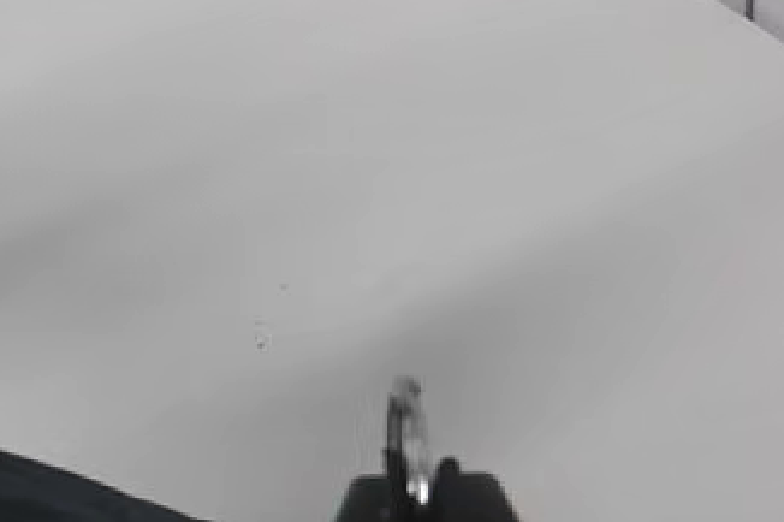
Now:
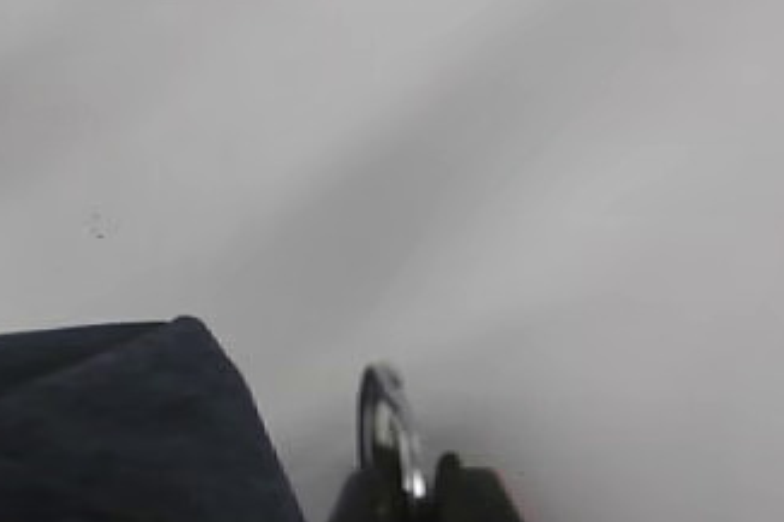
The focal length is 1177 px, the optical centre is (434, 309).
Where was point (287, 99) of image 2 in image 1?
[449, 287]
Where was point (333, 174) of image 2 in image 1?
[486, 367]
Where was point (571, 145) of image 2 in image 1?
[713, 386]
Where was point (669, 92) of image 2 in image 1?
out of view
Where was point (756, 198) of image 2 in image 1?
out of view
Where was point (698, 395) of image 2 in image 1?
out of view
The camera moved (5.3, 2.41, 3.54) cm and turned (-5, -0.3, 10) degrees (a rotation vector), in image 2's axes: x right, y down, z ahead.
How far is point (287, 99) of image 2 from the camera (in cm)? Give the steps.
Match in image 1: (449, 287)
Lens distortion: small
Without the rotation = (449, 287) rotated by (5, 0.3, -10) degrees = (442, 182)
Parallax in x = 442 - 287 = 155 px
Pixels from centre = 442 - 434 = 8 px
Depth = (focal length · move right - pixels from centre · move ahead) / parallax = (1177 · 5.3 - 8 · 3.54) / 155 = (6238.1 - 28.32) / 155 = 6209.78 / 155 = 40.1 cm
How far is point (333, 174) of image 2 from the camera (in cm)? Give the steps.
Match in image 1: (486, 367)
Lens distortion: small
Without the rotation = (486, 367) rotated by (5, 0.3, -10) degrees = (492, 254)
Parallax in x = 492 - 333 = 159 px
Pixels from centre = 492 - 434 = 58 px
Depth = (focal length · move right - pixels from centre · move ahead) / parallax = (1177 · 5.3 - 58 · 3.54) / 159 = (6238.1 - 205.32) / 159 = 6032.78 / 159 = 37.9 cm
